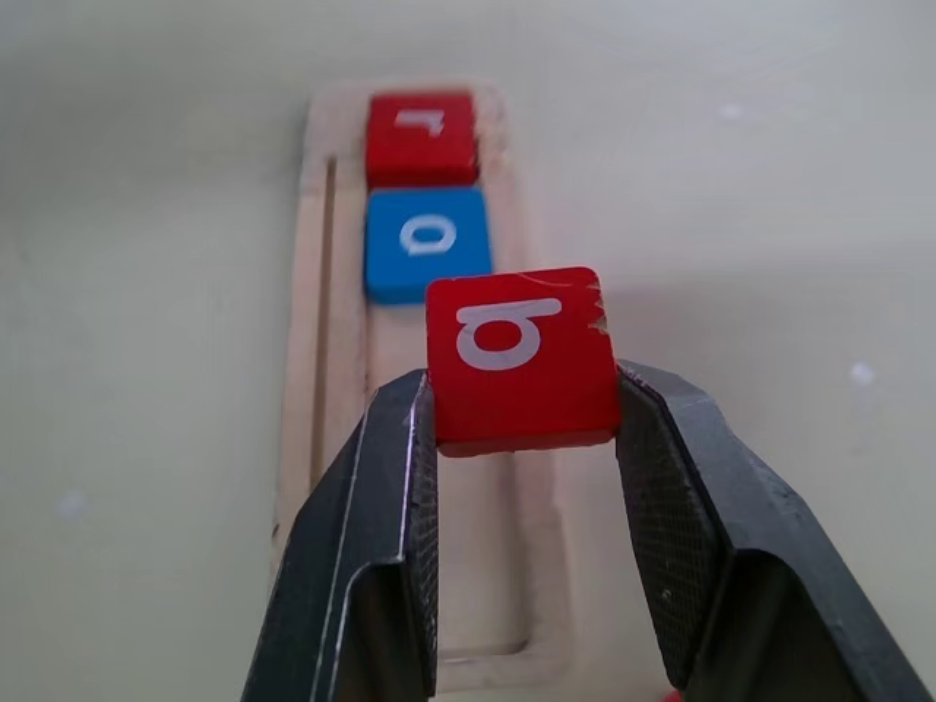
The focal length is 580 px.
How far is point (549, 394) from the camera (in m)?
0.093
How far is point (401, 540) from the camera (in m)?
0.060
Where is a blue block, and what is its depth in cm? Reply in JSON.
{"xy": [427, 233], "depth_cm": 15.3}
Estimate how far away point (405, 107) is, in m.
0.177
